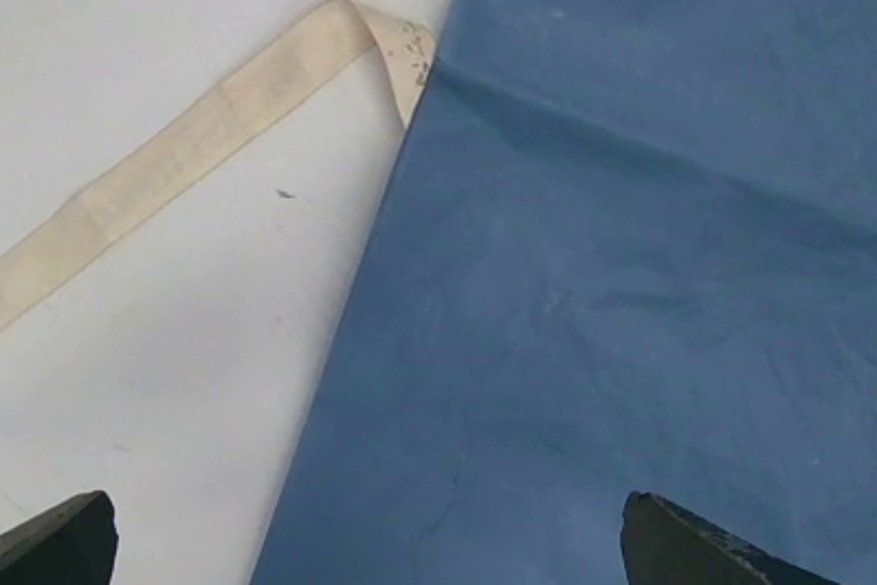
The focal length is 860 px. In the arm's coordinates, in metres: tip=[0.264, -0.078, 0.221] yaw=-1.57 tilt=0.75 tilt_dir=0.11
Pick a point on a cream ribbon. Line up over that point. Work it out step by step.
Cream ribbon: pixel (322, 42)
Where the gripper would land: (436, 396)
Gap right in the picture ≈ -0.044 m
Gap up in the picture ≈ 0.135 m
Picture right, in the arm's axes = (cos(yaw), sin(yaw)) = (cos(-1.57), sin(-1.57)) = (0.001, -1.000)
Picture up, in the arm's axes = (-sin(yaw), cos(yaw)) = (1.000, 0.001)
Move = gap right × picture right + gap up × picture up = -0.044 × (0.001, -1.000) + 0.135 × (1.000, 0.001) = (0.135, 0.044) m
Target = tip + move = (0.264, -0.078) + (0.135, 0.044) = (0.399, -0.034) m
Distance to move = √(0.135² + 0.044²) = 0.142 m
Already lined up (within 0.02 m)? 0.142 ≥ 0.02, so no
